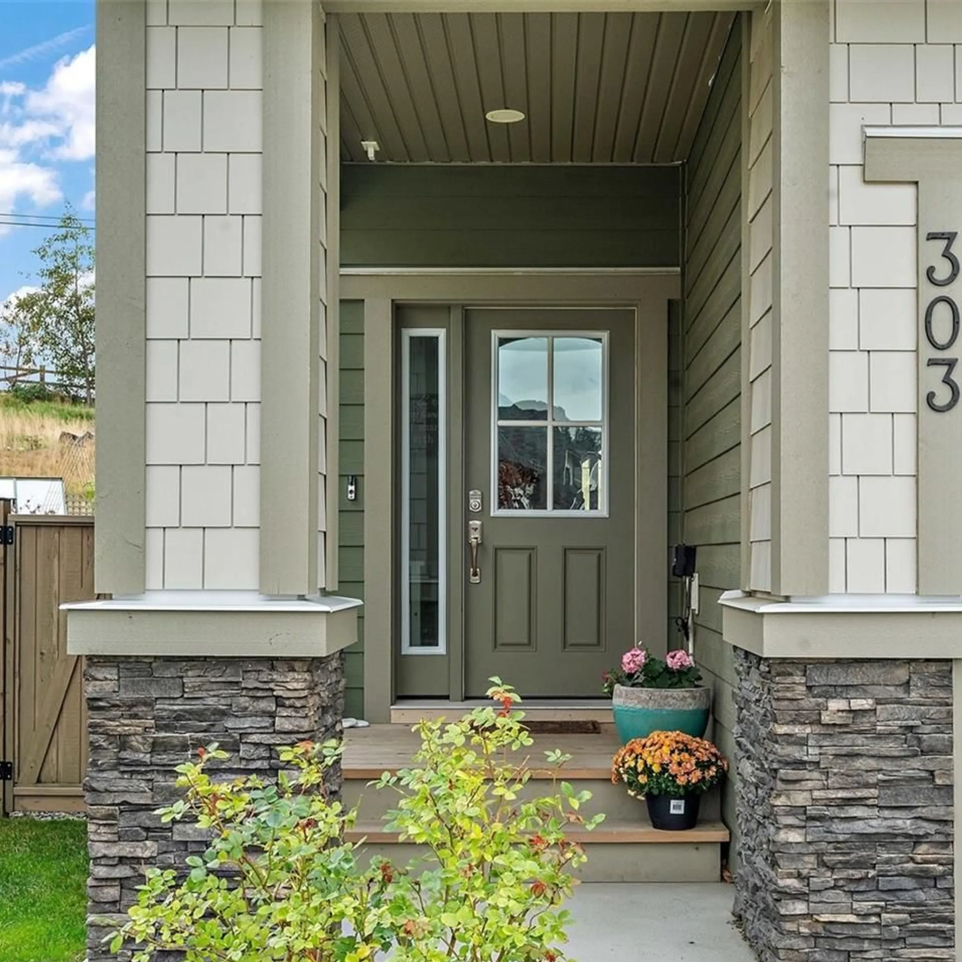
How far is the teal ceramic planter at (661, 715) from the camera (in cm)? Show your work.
Edges: (611, 707), (711, 707)
True span ≈ 37.6 cm
Span in the image = 711 - 611 = 100 px
Focal length ≈ 1060 px
Depth = focal length * true span / span in the image = 1060 * 37.6 / 100 = 398.6 cm
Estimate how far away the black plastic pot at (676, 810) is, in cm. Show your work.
Edges: (647, 810), (699, 810)
True span ≈ 18.3 cm
Span in the image = 699 - 647 = 52 px
Depth = focal length * true span / span in the image = 1060 * 18.3 / 52 = 373.0 cm
